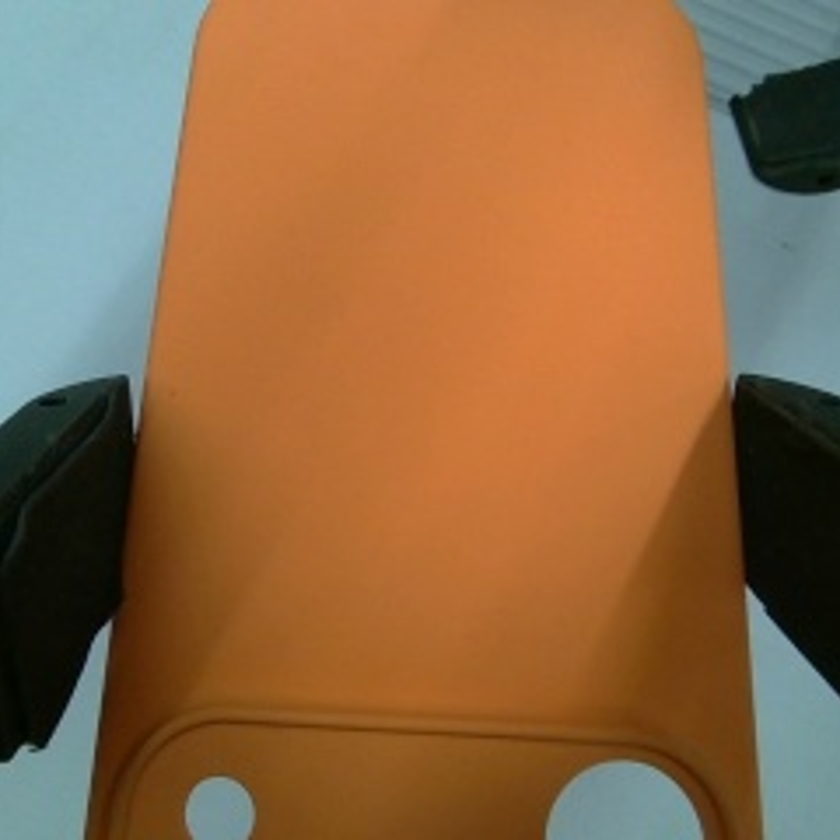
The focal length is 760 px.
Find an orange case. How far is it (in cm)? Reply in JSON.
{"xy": [428, 624], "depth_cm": 8.3}
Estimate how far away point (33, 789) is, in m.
0.195
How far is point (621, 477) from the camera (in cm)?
8.8
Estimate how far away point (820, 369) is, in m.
0.236
